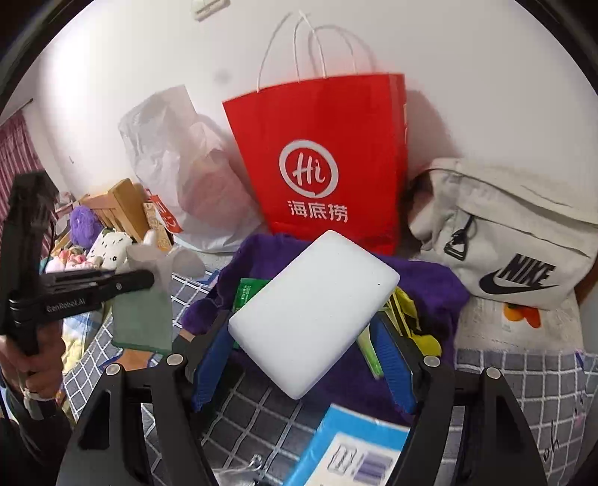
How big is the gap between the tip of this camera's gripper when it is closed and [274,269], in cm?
25.7

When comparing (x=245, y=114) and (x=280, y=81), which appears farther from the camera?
(x=280, y=81)

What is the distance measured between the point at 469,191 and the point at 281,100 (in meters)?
0.251

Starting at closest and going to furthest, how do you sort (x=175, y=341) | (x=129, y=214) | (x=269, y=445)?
1. (x=269, y=445)
2. (x=175, y=341)
3. (x=129, y=214)

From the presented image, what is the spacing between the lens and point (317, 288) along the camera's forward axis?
0.111 metres

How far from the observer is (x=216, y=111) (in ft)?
1.301

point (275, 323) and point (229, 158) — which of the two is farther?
point (229, 158)

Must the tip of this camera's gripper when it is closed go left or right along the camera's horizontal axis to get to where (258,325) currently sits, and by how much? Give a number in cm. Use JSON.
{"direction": "left", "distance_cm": 2.3}

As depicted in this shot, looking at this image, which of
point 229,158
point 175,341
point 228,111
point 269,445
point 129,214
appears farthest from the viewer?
point 129,214

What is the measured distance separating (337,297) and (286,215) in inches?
11.06

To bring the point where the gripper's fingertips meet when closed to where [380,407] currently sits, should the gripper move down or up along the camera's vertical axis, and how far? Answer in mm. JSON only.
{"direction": "down", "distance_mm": 124}

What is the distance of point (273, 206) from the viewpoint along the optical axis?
373 mm

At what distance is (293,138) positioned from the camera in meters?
0.263

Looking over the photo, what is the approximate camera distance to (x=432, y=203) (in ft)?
0.908

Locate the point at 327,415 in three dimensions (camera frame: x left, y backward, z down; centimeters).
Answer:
(-2.1, -16.9, 14.4)

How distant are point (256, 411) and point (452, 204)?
1.153 feet

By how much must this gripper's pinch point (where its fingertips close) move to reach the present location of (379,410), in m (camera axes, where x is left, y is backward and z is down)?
(-0.078, -0.060, 0.125)

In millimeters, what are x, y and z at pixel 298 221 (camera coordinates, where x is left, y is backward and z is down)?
(8, -367, -52)

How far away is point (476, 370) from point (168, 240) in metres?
0.966

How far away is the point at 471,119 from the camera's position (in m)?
0.230

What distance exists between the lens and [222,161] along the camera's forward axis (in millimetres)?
397

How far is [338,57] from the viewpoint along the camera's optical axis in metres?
0.252

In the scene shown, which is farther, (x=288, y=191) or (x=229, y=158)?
(x=229, y=158)

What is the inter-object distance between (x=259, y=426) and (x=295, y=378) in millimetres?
193

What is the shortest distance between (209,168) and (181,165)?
6.1 centimetres

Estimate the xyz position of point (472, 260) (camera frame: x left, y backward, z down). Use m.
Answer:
(-0.218, -0.240, 0.008)

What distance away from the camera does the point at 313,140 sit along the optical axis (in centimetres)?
25.4
